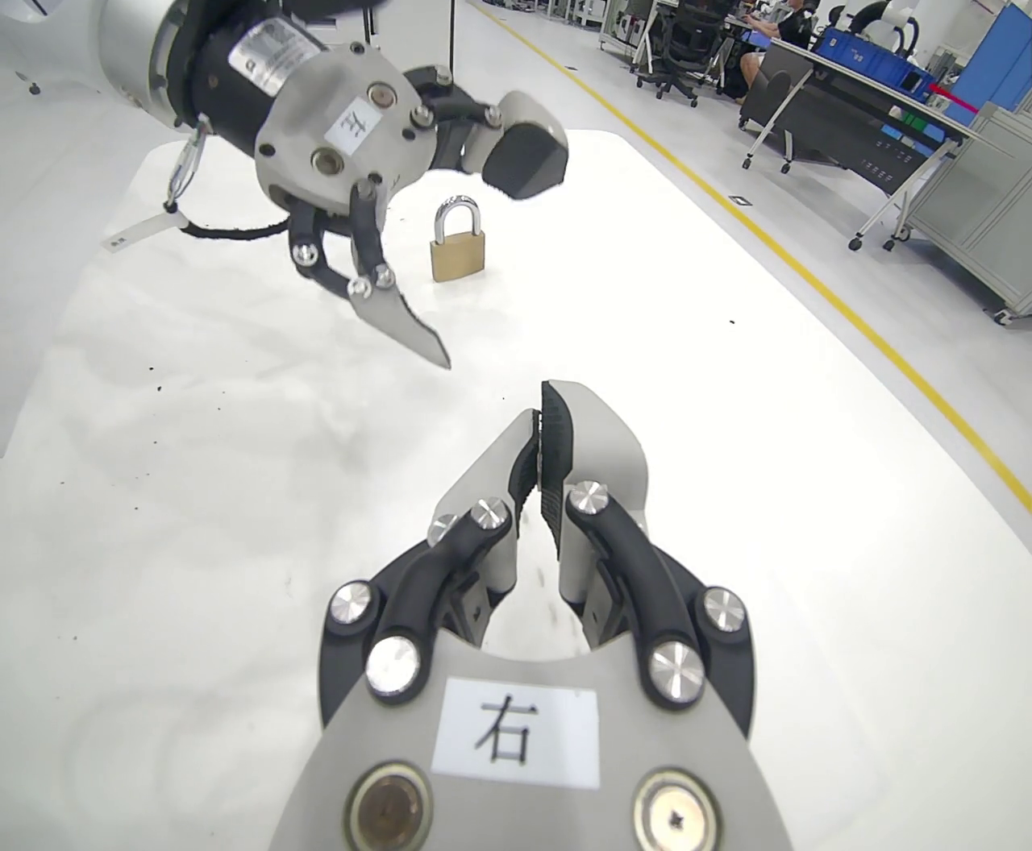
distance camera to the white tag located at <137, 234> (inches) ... 11.8
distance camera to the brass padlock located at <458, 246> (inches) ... 11.4
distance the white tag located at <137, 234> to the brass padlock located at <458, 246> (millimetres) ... 288
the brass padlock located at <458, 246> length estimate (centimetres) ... 6.2
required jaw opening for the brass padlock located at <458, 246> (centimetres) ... 3.9
